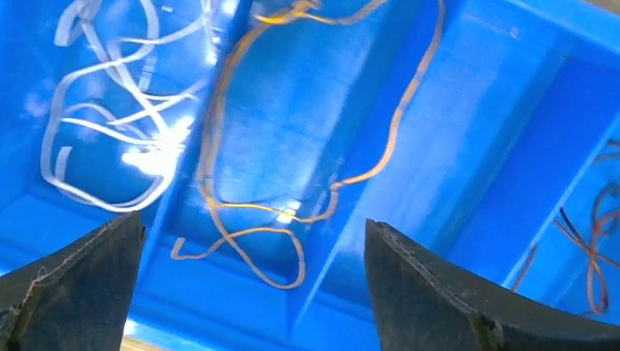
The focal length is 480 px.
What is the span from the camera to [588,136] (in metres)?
0.22

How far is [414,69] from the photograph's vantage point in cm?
22.8

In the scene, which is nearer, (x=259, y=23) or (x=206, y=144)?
(x=259, y=23)

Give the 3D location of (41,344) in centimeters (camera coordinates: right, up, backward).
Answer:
(-4.7, -2.9, -7.8)

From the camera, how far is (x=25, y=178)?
24.7 centimetres

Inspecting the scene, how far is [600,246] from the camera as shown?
29.2cm

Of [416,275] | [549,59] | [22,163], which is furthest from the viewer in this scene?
[549,59]

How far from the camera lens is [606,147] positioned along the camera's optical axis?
0.911ft

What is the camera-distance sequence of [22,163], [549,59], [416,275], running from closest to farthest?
1. [416,275]
2. [22,163]
3. [549,59]

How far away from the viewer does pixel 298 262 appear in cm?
28.7

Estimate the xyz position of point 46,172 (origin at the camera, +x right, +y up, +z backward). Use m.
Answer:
(-0.151, 0.002, -0.258)

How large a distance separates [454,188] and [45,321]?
0.798 ft

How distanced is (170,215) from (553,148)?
8.01 inches

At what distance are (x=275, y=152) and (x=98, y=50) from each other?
11.0 centimetres

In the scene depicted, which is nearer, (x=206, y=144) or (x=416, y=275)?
(x=416, y=275)

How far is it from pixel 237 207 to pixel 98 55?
0.373ft

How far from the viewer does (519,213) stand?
9.78 inches

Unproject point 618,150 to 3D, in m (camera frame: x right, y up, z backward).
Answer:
(0.167, 0.014, -0.279)

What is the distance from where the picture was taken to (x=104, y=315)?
0.11 meters

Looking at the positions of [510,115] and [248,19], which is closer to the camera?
[248,19]

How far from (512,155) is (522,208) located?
3.6 cm

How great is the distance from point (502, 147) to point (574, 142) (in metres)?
0.05

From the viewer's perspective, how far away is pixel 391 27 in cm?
25.0
